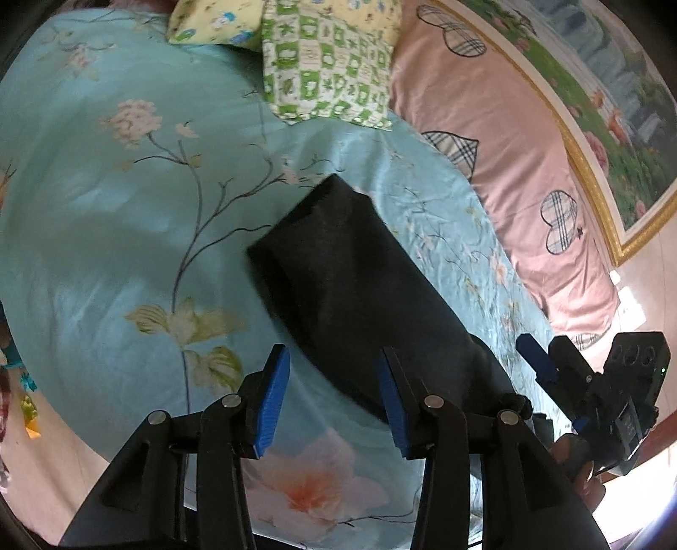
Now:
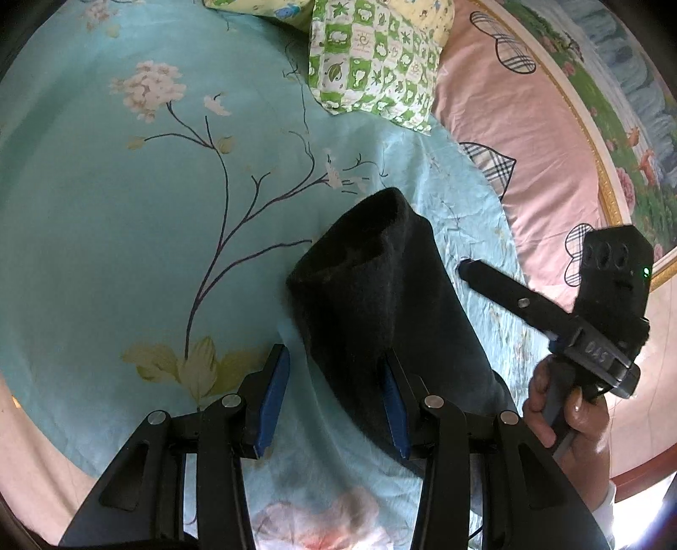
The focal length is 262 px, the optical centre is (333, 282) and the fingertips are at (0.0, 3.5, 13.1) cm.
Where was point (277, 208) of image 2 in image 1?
[240, 203]
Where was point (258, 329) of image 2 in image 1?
[227, 290]
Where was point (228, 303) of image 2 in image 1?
[204, 272]
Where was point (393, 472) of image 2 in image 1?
[369, 423]
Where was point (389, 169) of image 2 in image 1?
[346, 164]
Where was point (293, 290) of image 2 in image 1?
[251, 256]
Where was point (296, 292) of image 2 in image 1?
[255, 258]
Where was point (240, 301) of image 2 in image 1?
[212, 270]
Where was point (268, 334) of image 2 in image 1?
[236, 292]
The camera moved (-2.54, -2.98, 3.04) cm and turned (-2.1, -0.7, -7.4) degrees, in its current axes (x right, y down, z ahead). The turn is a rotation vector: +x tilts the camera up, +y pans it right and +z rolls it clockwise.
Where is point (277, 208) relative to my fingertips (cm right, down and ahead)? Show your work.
Match in image 1: (240, 203)
Lens distortion: too large to triangulate
Depth ≈ 15.1 cm
Right of the camera ≈ -3.4 cm
Down from the camera ≈ -4.5 cm
Offset = (right, down, depth) − fingertips = (-3.4, -4.5, 15.1) − (0.0, 3.5, 13.1) = (-3.4, -8.0, 2.0) cm
Would the fingertips close on that exact spot? no
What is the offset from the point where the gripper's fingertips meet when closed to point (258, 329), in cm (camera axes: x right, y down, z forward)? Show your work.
Match in image 1: (227, 290)
Lens distortion: small
Corrected for the turn = (227, 290) rotated by (2.1, 0.7, 7.4) degrees = (231, 267)
Shift in y = 267 − 329 = -62 px
Pixels from centre = 267 − 282 = -15 px
Depth = (focal length × move down − pixels from centre × move ahead) ÷ shift = (262 × (-2.98) − (-15) × 3.04) ÷ (-62) = (-780.76 − (-45.6)) ÷ (-62) = -735.16 ÷ (-62) = 11.9 cm
Right of the camera ≈ -3.6 cm
Down from the camera ≈ 2.2 cm
Offset = (right, down, depth) − fingertips = (-3.6, 2.2, 11.9) − (0.0, 3.5, 13.1) = (-3.6, -1.3, -1.2) cm
Would the fingertips close on that exact spot? maybe
